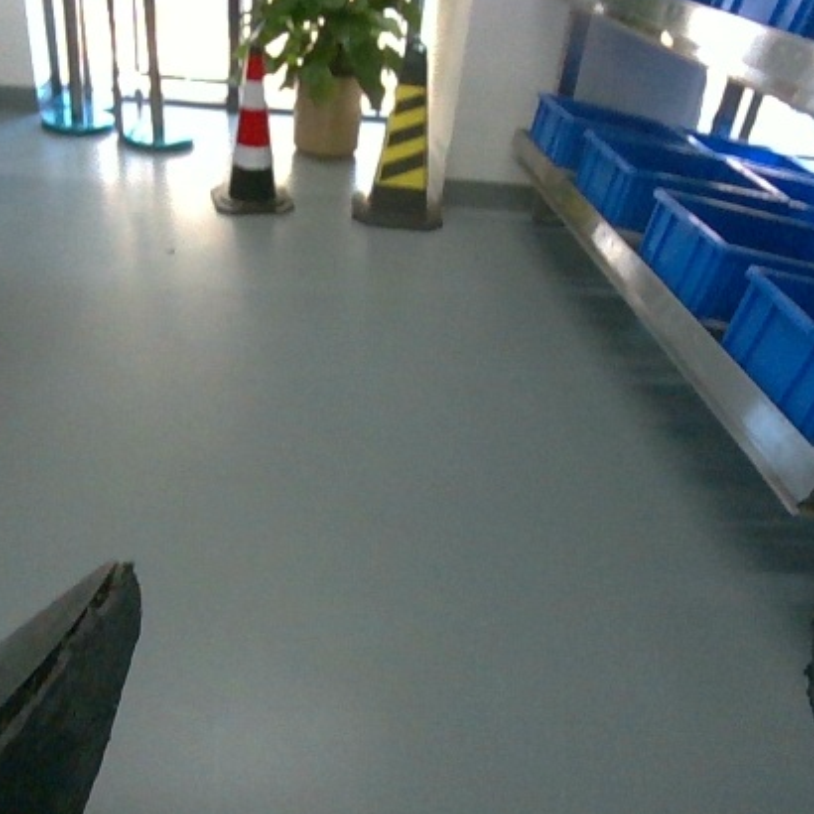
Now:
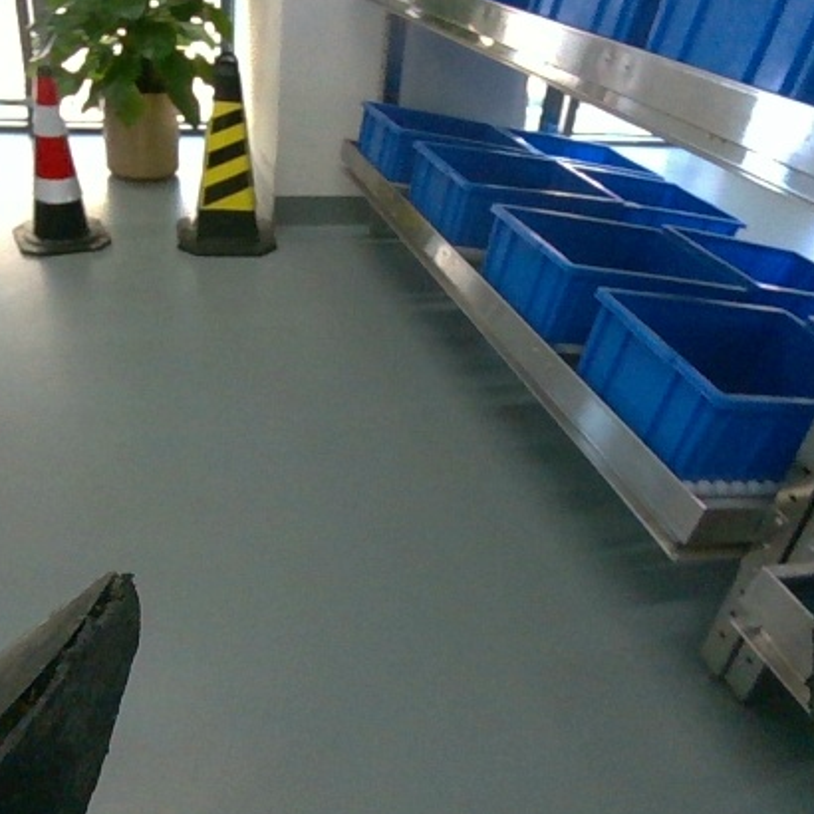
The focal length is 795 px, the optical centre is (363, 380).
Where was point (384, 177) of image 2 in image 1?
[552, 164]
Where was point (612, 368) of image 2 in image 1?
[755, 339]
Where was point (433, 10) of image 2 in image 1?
[618, 7]
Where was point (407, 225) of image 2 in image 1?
[572, 210]
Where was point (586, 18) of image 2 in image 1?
[766, 13]
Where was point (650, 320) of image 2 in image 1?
[799, 303]
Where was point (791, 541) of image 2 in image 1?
out of view
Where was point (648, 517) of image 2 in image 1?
[774, 475]
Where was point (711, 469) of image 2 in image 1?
out of view
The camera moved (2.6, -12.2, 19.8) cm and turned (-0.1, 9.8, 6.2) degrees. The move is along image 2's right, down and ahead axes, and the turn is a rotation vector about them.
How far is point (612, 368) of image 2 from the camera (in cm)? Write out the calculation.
Same point in image 1: (755, 339)
Lens distortion: small
Without the rotation = (755, 339) rotated by (0.1, -9.8, -6.2) degrees = (592, 308)
Shift in y = 308 − 368 = -60 px
Pixels from centre = 308 − 380 = -72 px
Depth = (focal length × move down − pixels from centre × move ahead) / shift = (795 × (-12.2) − (-72) × 19.8) / (-60) = (-9699 − (-1425.6)) / (-60) = -8273.4 / (-60) = 137.9 cm
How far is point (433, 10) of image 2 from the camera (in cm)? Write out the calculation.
Same point in image 1: (618, 7)
Lens distortion: small
Without the rotation = (618, 7) rotated by (0.1, -9.8, -6.2) degrees = (435, 1)
Shift in y = 1 − 10 = -9 px, too small to triangulate
Estimated depth ≈ 192.0 cm
